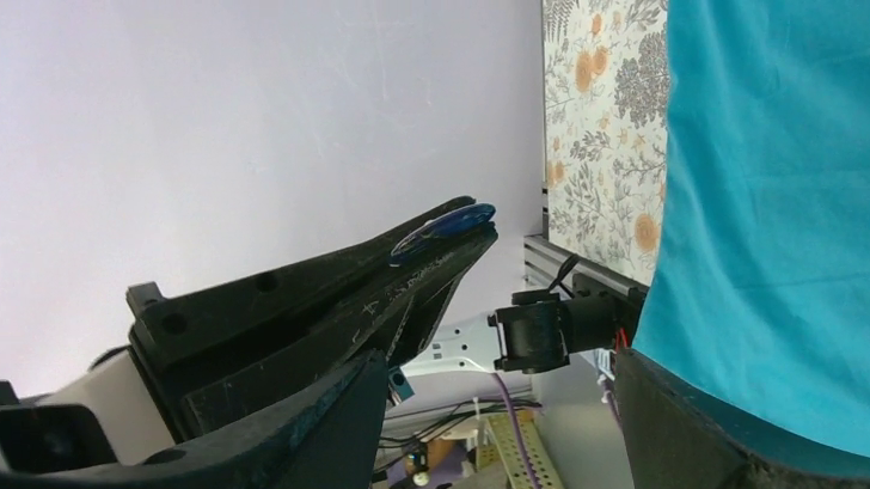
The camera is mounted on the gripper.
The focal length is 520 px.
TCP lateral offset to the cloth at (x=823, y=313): Right by 211 mm.
